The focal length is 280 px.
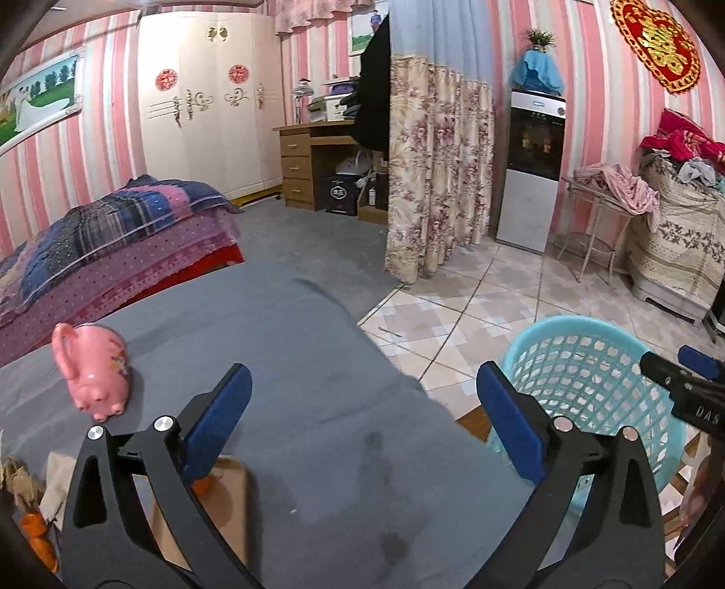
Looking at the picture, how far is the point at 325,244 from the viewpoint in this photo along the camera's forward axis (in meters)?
1.672

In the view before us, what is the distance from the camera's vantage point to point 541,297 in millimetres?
1154

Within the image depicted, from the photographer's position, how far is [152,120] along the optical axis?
1491 millimetres

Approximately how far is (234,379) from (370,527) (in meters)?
0.129

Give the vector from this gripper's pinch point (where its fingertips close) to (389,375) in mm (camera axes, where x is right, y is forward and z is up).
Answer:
(24, 105, -41)

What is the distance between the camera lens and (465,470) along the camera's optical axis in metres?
0.156

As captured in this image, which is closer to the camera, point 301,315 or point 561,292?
point 301,315

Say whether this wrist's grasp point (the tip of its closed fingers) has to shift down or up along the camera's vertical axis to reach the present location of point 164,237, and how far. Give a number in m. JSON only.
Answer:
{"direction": "up", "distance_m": 0.236}

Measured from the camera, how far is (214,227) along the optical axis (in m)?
1.054

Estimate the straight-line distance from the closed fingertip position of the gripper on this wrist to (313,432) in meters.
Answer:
0.098

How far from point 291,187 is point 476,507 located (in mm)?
2483

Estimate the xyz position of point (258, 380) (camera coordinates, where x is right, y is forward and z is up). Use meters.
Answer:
(-0.092, 0.227, -0.081)

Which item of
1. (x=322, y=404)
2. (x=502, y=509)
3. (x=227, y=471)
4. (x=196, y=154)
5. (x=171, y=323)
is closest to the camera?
(x=502, y=509)

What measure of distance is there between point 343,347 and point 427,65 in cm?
99.4

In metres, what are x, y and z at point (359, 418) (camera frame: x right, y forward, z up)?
(-0.002, 0.198, -0.099)

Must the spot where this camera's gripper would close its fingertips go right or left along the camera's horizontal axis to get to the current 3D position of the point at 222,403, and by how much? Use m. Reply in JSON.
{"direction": "left", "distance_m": 0.048}

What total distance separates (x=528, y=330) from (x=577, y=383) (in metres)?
0.158

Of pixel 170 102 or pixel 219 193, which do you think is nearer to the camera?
pixel 219 193

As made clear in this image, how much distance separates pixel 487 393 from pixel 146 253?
45.79 inches

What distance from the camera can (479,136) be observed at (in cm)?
117.8

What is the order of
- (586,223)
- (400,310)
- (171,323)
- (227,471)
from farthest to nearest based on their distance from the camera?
(586,223), (400,310), (171,323), (227,471)

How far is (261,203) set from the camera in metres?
2.589

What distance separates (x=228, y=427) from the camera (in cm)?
8.3

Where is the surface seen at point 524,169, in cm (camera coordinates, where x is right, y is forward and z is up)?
(99.1, 138.9, 72.5)

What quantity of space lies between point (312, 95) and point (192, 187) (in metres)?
1.778

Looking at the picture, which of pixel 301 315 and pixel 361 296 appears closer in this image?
pixel 301 315

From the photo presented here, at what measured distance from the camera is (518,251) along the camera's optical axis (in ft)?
5.203
